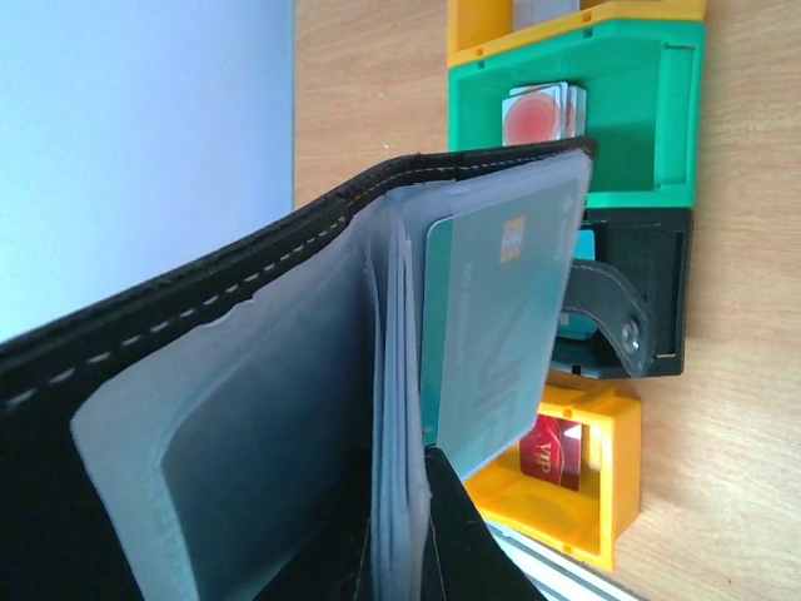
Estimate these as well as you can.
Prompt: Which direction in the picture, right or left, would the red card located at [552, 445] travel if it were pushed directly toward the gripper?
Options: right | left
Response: left

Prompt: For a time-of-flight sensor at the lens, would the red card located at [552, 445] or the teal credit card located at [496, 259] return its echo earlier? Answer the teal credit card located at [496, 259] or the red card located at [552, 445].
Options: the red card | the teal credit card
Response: the teal credit card

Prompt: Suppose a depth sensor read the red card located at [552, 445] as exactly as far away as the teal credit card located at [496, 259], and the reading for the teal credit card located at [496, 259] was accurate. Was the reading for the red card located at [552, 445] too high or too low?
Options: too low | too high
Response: too low

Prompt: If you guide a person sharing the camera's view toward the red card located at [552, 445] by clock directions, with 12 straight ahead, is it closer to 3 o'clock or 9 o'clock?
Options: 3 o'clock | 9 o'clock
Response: 3 o'clock

